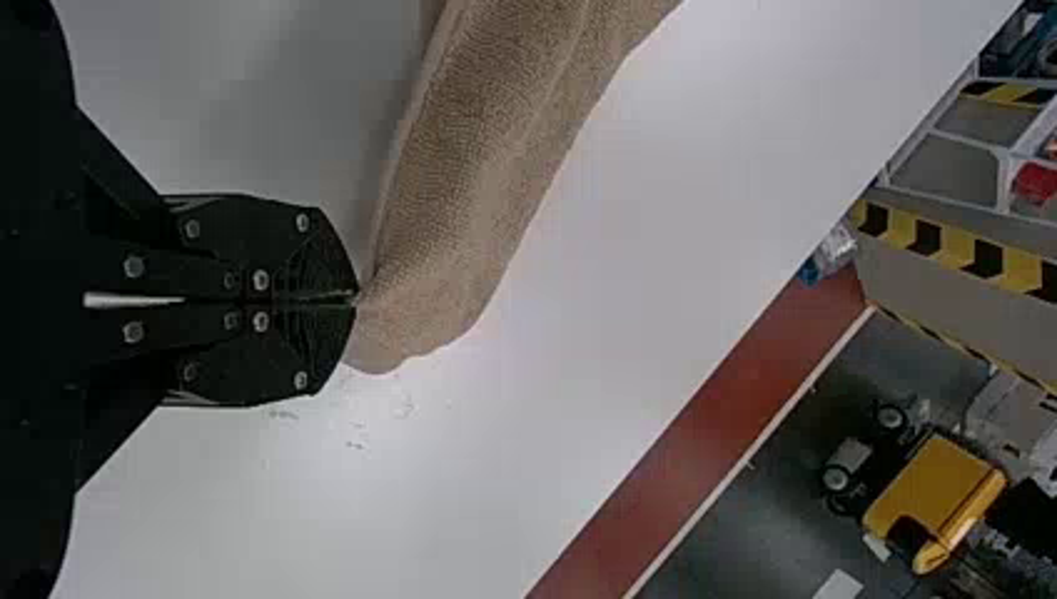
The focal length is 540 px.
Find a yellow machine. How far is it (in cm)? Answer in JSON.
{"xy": [926, 510], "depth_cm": 312.5}
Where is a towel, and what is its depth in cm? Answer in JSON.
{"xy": [522, 61], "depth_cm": 22.8}
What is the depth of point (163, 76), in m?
0.189
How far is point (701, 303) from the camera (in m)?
0.433
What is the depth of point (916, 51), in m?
0.438
